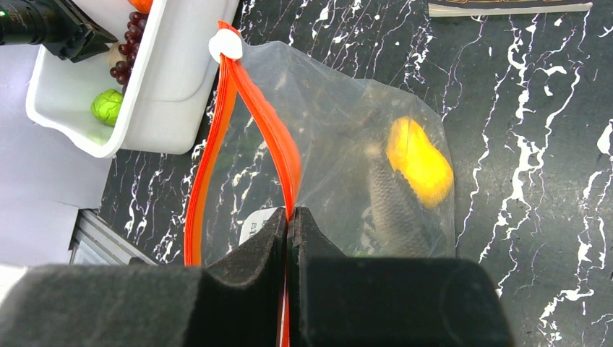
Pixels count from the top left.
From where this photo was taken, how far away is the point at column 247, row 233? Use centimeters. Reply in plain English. It's about 46.2 centimetres away.
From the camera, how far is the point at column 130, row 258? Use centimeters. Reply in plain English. About 59.5 centimetres.
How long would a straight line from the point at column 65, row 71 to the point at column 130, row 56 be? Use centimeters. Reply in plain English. It's about 11.5 centimetres.
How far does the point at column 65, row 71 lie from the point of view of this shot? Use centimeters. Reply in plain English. 55.9 centimetres.
